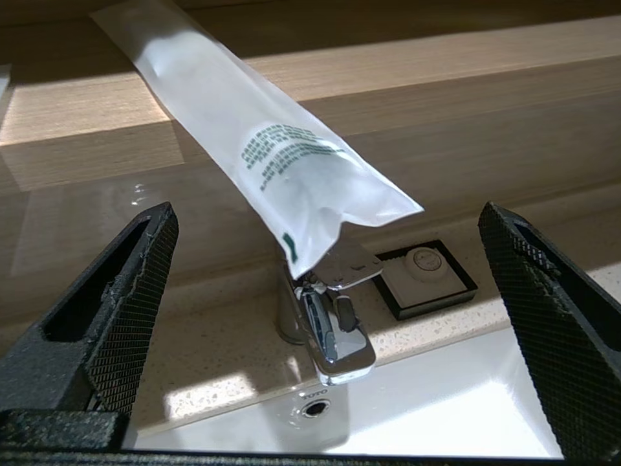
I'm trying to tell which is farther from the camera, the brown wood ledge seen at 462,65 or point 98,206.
Point 98,206 is further away.
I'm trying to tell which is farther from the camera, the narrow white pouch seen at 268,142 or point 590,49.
Point 590,49 is further away.
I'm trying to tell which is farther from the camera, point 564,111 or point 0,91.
Point 564,111 is further away.
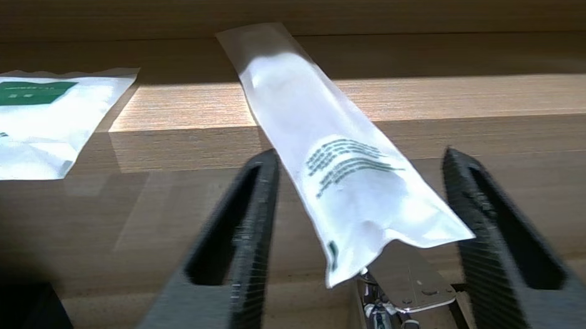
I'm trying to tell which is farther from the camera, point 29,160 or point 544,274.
Point 29,160 is further away.
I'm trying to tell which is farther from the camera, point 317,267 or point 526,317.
Point 317,267 is further away.
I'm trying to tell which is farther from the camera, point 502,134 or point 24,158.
Point 502,134 is further away.
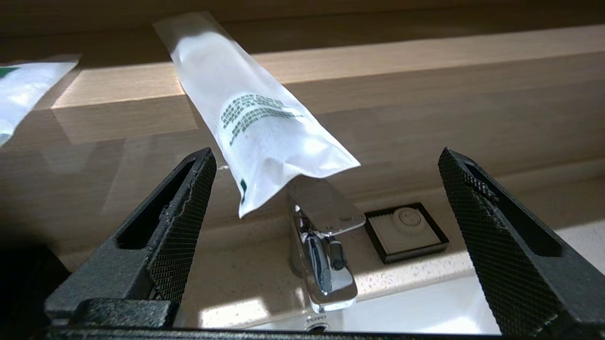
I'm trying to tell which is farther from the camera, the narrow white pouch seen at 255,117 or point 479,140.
Point 479,140 is further away.
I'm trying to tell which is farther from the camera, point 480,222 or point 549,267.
Point 480,222 is further away.
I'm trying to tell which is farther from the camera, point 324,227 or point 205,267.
Point 205,267 is further away.
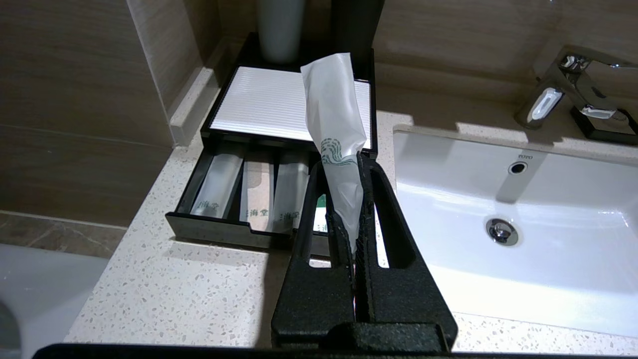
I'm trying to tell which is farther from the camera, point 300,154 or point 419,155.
Point 419,155 is further away.
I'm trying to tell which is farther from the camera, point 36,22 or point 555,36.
Point 555,36 is further away.
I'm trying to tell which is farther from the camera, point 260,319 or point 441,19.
Point 441,19 is further away.
